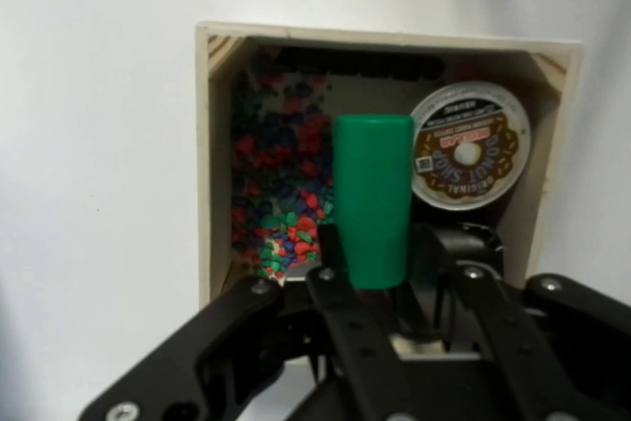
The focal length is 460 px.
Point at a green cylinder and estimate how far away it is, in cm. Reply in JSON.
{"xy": [373, 136], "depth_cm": 15.6}
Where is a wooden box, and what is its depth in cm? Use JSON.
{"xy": [533, 66], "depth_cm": 16.2}
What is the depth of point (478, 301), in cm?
10.8
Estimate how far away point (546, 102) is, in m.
0.167
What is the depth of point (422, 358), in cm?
9.7
